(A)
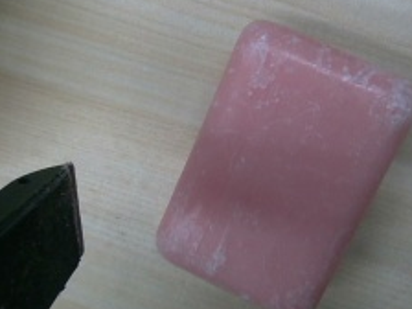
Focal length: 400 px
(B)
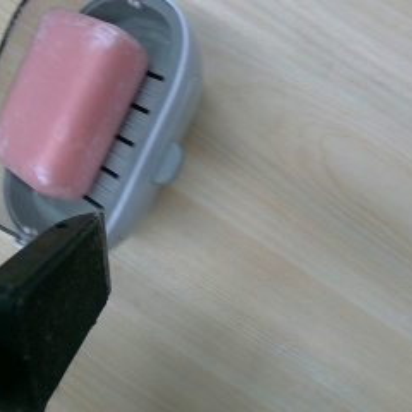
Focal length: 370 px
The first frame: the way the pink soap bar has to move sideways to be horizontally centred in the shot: left.
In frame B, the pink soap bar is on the left.
